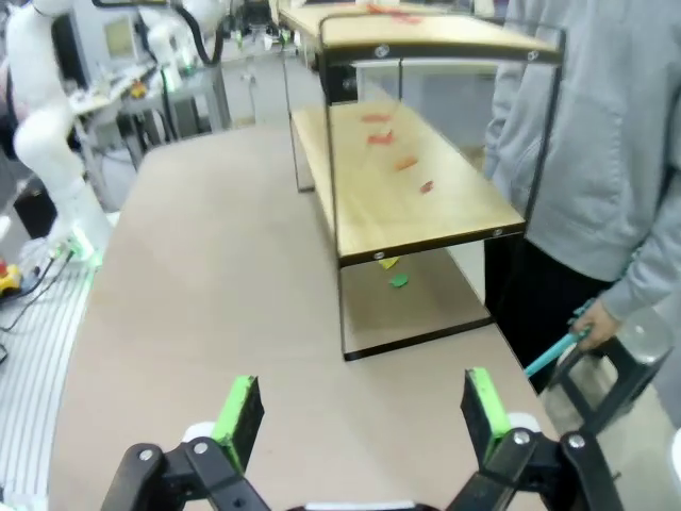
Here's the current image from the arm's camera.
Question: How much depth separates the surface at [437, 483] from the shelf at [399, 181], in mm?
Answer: 109mm.

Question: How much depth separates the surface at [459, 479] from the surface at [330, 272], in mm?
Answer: 239mm.

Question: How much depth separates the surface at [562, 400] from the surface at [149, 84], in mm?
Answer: 829mm.

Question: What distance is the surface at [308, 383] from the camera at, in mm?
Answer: 431mm.

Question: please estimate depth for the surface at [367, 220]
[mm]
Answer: 384mm.

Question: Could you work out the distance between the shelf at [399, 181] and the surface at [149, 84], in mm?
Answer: 2292mm.

